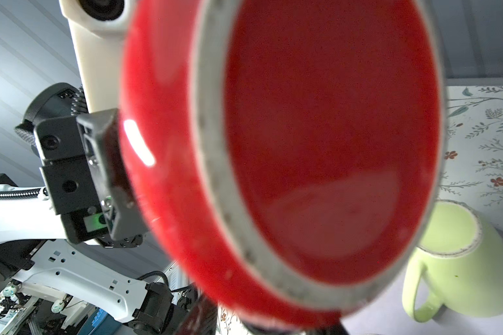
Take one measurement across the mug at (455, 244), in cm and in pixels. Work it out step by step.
Actual size ≈ 11.8 cm
Edges: (452, 201), (462, 313)
Size in pixels = √((462 − 452)² + (313 − 201)²) = 112 px
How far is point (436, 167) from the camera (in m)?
0.056
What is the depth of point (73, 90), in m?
0.188
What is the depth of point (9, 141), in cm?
55.0
